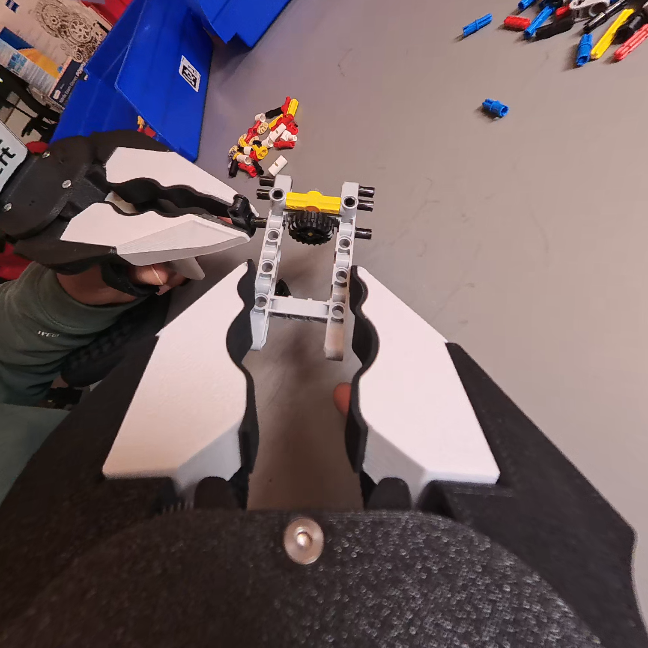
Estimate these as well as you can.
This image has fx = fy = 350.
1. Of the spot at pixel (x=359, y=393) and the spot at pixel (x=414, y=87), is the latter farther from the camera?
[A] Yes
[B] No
A
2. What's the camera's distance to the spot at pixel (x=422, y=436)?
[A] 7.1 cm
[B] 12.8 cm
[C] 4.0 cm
A
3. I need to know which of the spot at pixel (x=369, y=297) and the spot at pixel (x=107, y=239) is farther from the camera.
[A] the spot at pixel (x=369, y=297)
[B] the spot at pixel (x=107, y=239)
B
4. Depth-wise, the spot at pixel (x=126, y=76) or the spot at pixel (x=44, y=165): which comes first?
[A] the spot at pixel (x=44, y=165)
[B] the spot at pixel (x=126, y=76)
A
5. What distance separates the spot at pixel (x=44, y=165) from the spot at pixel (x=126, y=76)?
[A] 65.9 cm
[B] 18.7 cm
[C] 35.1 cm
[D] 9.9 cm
B
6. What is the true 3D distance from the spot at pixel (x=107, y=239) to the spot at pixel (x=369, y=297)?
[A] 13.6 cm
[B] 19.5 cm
A
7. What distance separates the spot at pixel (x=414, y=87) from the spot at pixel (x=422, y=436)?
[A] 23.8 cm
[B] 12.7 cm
A
